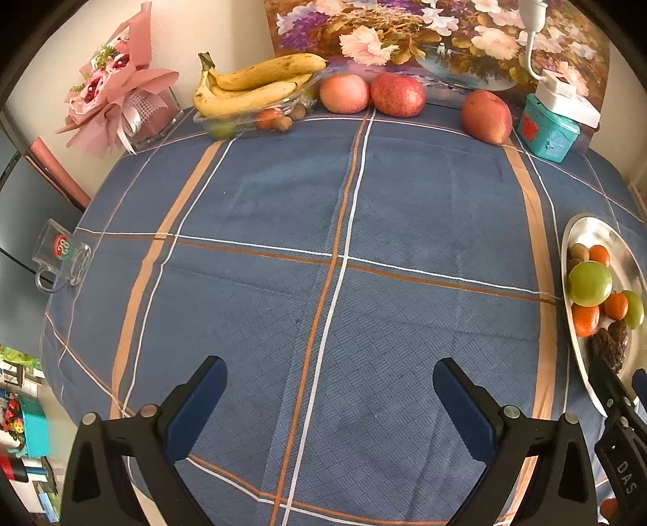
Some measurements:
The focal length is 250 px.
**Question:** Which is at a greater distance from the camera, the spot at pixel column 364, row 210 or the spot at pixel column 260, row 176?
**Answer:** spot at pixel column 260, row 176

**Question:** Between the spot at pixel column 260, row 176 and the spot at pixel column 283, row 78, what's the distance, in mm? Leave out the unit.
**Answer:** 163

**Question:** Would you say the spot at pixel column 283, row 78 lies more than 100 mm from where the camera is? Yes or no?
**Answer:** yes

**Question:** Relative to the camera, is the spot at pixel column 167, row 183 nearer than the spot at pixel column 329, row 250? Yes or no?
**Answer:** no

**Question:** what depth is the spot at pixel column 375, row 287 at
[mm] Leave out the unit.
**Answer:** 197

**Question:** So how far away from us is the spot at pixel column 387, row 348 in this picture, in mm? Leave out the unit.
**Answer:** 178

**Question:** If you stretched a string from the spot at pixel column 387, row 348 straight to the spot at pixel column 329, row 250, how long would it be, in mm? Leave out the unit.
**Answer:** 96

